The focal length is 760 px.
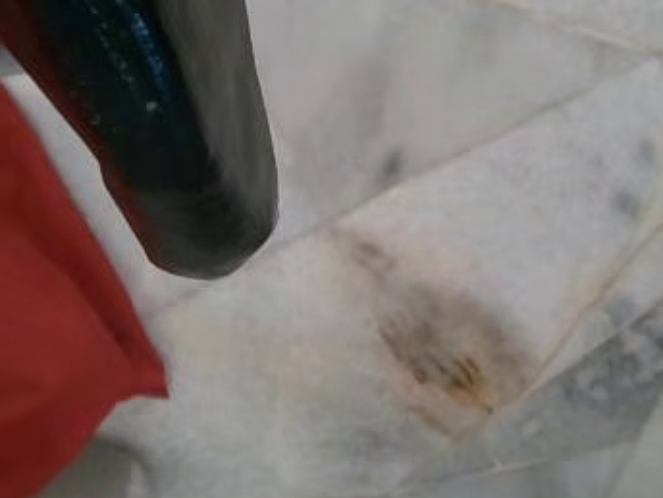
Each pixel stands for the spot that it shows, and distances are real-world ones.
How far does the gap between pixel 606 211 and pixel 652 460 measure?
0.30 metres

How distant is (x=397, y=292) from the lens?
0.66m

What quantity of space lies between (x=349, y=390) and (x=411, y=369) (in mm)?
59

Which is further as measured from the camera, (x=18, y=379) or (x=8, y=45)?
(x=18, y=379)

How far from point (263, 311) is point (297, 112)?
0.17 m

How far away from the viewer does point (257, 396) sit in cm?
67.2

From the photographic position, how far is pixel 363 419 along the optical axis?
0.70 metres

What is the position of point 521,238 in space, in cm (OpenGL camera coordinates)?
(16.9, 0.9, -66.4)

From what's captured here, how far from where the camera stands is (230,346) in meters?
0.65

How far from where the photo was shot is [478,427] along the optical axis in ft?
2.40

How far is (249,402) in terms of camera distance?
67.2 centimetres

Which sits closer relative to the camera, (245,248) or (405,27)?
(245,248)

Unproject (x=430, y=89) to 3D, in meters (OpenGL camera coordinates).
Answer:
(0.079, 0.126, -0.602)

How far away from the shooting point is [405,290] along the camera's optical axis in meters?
0.66

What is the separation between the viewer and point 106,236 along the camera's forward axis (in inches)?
23.85

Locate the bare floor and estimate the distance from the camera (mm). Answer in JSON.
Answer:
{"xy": [450, 340], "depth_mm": 689}

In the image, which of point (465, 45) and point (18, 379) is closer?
point (18, 379)

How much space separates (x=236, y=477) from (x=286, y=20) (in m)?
0.40
